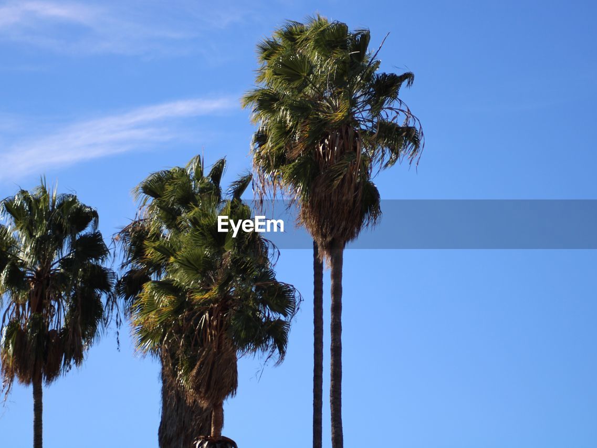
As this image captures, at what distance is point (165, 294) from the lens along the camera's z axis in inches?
1070

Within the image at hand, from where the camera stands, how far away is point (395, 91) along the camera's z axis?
2680 cm

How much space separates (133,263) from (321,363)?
791cm

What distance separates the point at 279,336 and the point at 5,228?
10.1 meters

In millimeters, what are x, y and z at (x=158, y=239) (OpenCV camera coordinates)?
(-4002, 450, 31093)

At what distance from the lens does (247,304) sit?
2641cm

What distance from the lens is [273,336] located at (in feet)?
86.1

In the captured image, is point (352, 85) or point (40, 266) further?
point (40, 266)

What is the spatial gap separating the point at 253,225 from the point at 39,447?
902 cm

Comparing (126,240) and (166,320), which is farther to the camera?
(126,240)

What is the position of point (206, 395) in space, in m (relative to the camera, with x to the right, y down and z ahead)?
(-2.24, 4.16, 26.40)

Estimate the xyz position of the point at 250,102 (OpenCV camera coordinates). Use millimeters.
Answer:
(-1236, -3104, 27864)

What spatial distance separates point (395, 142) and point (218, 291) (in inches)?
221

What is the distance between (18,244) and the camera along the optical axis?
31.5 meters

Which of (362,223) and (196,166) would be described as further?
(196,166)

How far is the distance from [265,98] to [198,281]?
489 cm

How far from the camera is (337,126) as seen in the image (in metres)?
25.9

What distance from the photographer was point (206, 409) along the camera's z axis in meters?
26.8

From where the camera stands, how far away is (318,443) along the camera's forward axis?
1040 inches

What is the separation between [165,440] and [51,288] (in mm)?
5396

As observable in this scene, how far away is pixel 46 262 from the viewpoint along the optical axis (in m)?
31.3
